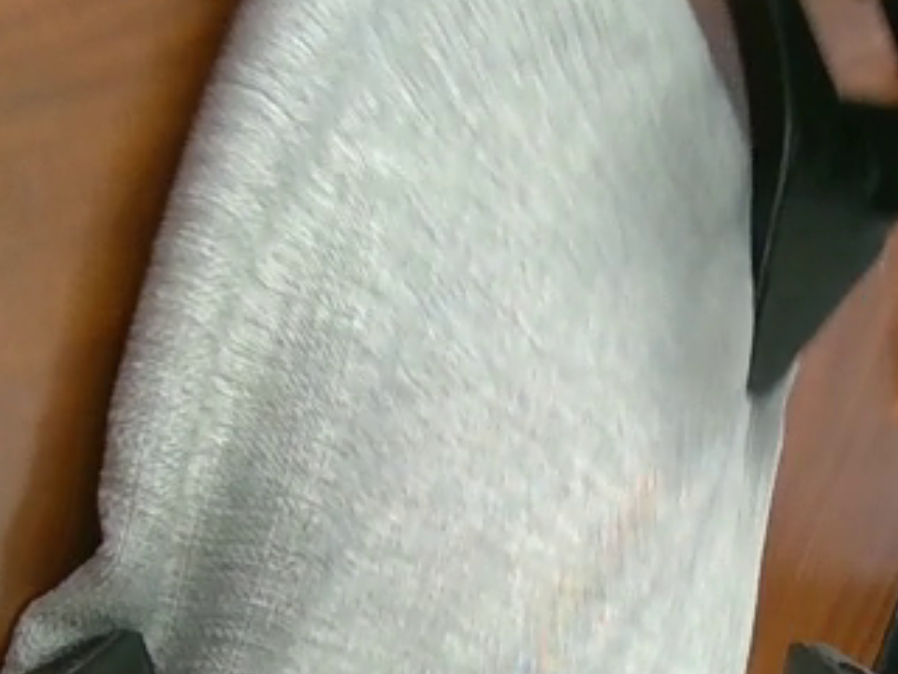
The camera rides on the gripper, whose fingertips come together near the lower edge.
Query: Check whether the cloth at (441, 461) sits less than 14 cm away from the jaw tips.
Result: Yes.
